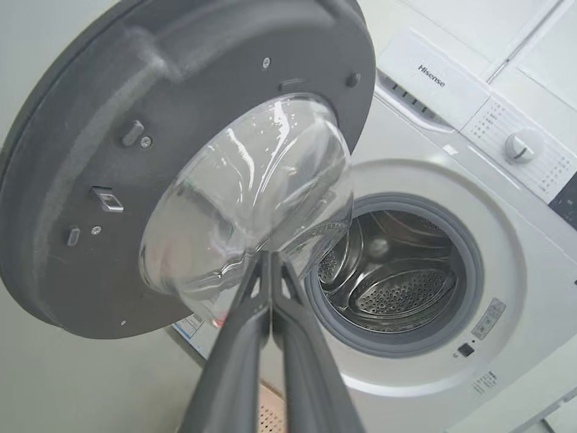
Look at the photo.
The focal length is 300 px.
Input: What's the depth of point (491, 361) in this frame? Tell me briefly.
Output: Somewhere near 523 mm.
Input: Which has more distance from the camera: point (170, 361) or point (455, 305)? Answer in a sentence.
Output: Point (170, 361) is further.
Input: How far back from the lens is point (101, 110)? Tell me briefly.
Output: Around 145 mm.
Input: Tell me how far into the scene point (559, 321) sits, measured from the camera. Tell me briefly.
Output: Around 493 mm.
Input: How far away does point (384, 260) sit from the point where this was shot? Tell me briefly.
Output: Roughly 586 mm.
